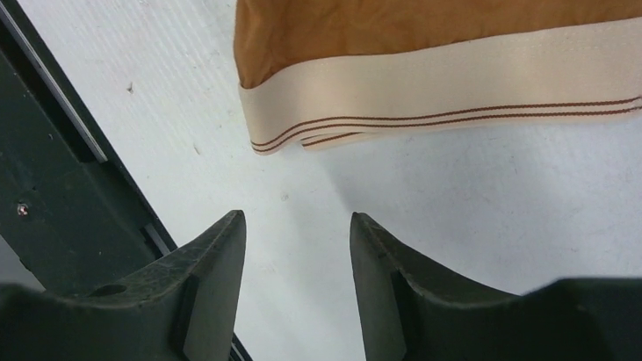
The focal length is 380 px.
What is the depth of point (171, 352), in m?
0.067
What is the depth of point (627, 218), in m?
0.167
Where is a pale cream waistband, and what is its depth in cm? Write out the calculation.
Location: (571, 72)
Edges: (452, 43), (464, 125)
Size in the image = √((464 - 452)² + (125 - 43)²) = 83 px
Physical size ≈ 3.5 cm
Depth = focal length × physical size / size in the image = 380 × 3.5 / 83 = 16.0 cm
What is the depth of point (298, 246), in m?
0.228
